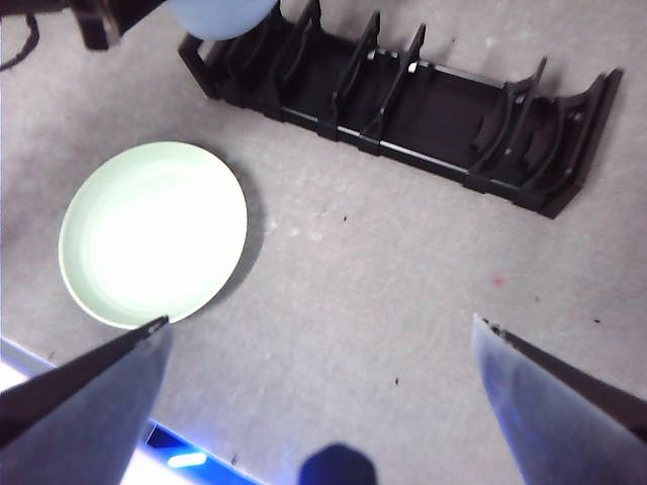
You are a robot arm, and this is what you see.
1. Of the rack at (404, 96) and the point at (409, 396), which sits deeper in the scene?
The rack at (404, 96) is deeper.
2. From the camera's viewpoint, is the point at (205, 200) closer in than the point at (502, 361)? Reply YES or NO.
NO
3. Judge whether the green plate at (153, 232) lies more than 20 centimeters away from the camera. Reply YES or NO.
YES
4. The point at (135, 178) is further than the point at (429, 369) by how much? I need it in cm. A rough figure will do.
I'd say 9 centimeters.
5. How far away from the viewer does the point at (342, 293) sit? I need it in cm. A rough figure will do.
I'd say 45 centimeters.
